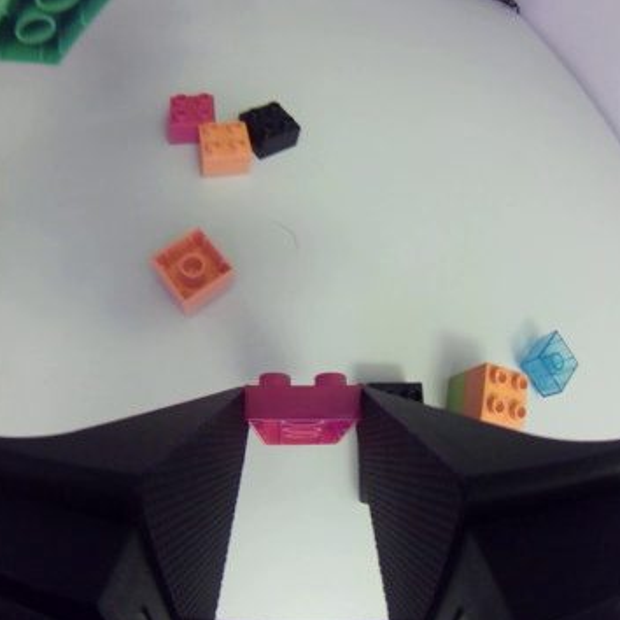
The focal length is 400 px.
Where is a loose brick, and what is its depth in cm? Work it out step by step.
Pixel: (193, 268)
Edges: (167, 287), (220, 252)
Apparent span = √((220 − 167)² + (287 − 252)²) = 64 px
Physical span ≈ 3.3 cm
Distance from the camera = focal length × physical span / apparent span = 400 × 3.3 / 64 = 20.6 cm
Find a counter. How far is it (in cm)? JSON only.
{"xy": [465, 207], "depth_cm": 28.8}
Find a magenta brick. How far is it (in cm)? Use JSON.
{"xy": [303, 410], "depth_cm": 10.1}
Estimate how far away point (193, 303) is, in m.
0.198
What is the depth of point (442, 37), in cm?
41.3
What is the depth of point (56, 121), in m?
0.237
